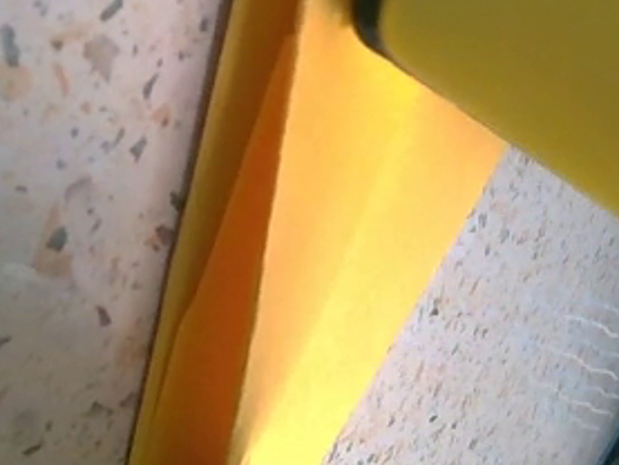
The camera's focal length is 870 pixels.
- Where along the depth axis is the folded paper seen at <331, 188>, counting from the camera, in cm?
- About 9.4 centimeters
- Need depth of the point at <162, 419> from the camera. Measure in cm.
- About 8.3 centimeters
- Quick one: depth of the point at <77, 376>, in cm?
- About 7.2 centimeters
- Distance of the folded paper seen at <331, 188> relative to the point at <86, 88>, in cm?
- About 3.7 centimeters
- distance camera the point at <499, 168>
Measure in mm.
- About 152 millimeters
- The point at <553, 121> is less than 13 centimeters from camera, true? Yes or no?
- Yes
